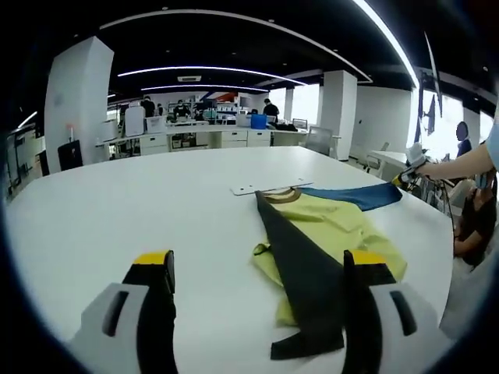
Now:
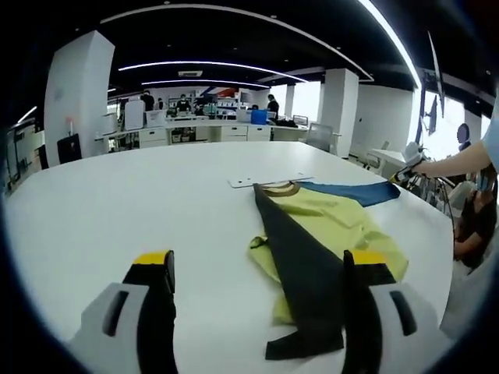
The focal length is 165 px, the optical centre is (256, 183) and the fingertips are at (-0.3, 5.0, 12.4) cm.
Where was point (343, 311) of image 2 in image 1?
[344, 312]
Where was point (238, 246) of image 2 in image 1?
[240, 252]
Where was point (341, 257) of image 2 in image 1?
[340, 261]
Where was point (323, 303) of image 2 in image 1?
[324, 305]
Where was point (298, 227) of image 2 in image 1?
[299, 233]
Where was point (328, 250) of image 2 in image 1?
[328, 255]
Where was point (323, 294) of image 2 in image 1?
[324, 296]
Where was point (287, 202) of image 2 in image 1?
[288, 208]
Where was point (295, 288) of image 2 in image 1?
[297, 292]
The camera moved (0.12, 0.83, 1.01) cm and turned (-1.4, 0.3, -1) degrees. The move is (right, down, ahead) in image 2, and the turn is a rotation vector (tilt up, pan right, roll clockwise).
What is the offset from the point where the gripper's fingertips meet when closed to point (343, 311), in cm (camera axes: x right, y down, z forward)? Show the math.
Same point in image 1: (344, 312)
Lens distortion: too large to triangulate
Depth ≈ 12.3 cm
Right of the camera ≈ 9.8 cm
Down from the camera ≈ 14.5 cm
From the fingertips = (right, down, depth) - fingertips = (9.8, 14.5, 12.3) - (-0.3, 5.0, 12.4) = (10.1, 9.5, -0.1) cm
Would closing now pinch that exact spot? no
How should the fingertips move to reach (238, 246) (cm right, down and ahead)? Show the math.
Same point in image 1: (240, 252)
Lens distortion: small
Without the rotation = (240, 252) rotated by (1.4, -0.3, 1) degrees = (238, 247)
Parallax in y = 247 - 246 = 1 px, too small to triangulate
Depth ≈ 24.8 cm
Right of the camera ≈ -3.0 cm
Down from the camera ≈ 10.1 cm
From the fingertips = (right, down, depth) - fingertips = (-3.0, 10.1, 24.8) - (-0.3, 5.0, 12.4) = (-2.7, 5.1, 12.4) cm
Would closing now pinch that exact spot? no
